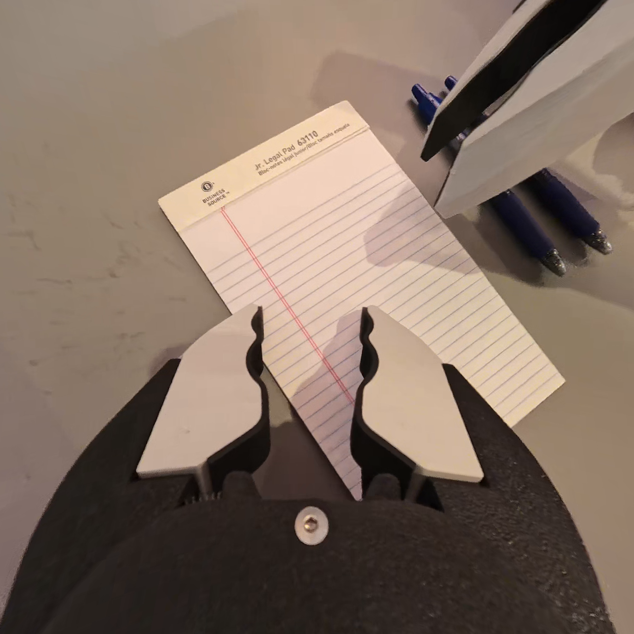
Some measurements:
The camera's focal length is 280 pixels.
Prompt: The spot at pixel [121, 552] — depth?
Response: 0.044 metres.

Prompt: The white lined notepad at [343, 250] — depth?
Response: 0.159 metres.

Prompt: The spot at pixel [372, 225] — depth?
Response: 0.164 metres.

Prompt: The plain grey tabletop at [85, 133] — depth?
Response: 0.162 metres.

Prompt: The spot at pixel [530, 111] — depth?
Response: 0.078 metres.

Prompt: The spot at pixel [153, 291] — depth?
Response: 0.148 metres.

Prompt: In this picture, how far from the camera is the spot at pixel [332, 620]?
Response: 0.038 metres.

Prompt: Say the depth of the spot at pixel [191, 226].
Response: 0.155 metres.

